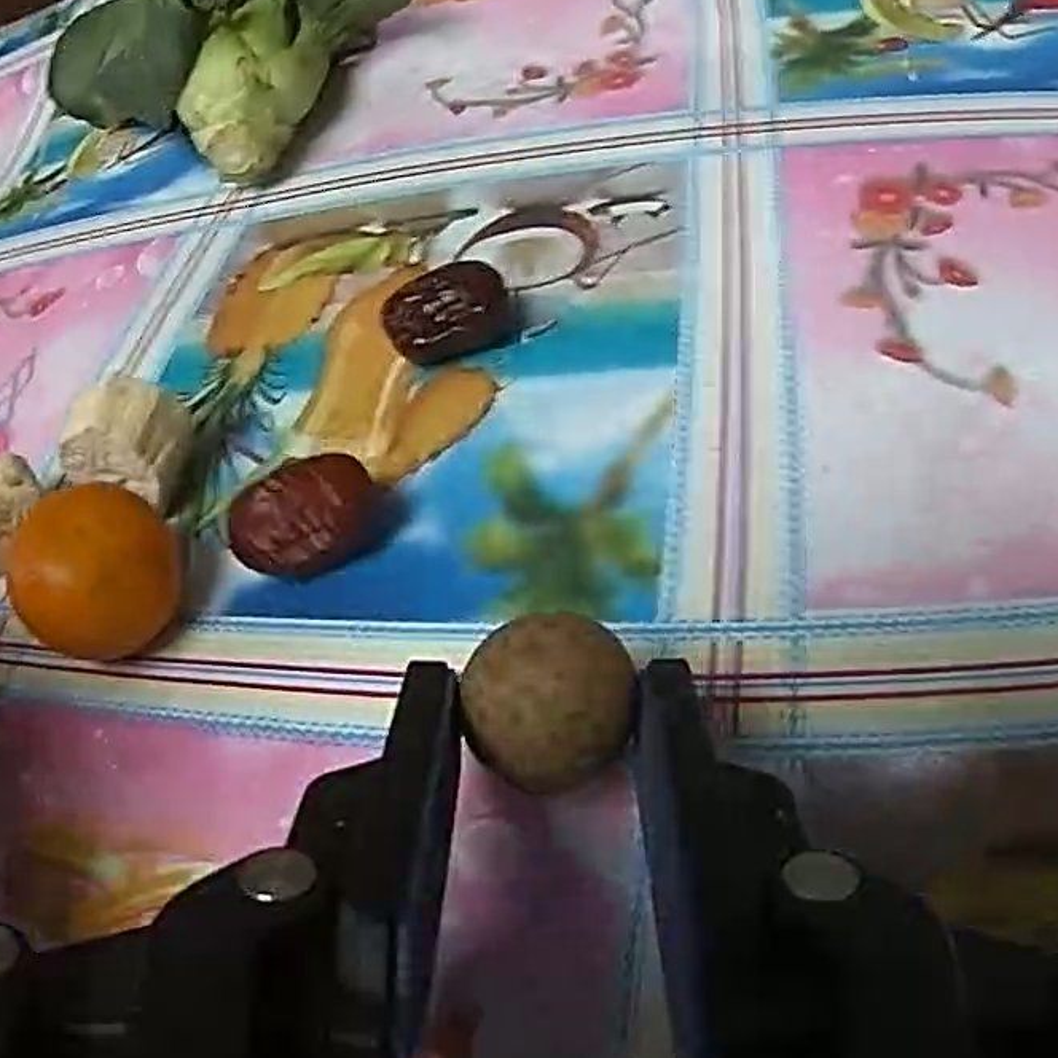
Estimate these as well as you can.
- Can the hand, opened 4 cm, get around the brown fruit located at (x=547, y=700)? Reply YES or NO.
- YES
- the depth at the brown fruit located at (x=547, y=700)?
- Estimated at 103 mm.
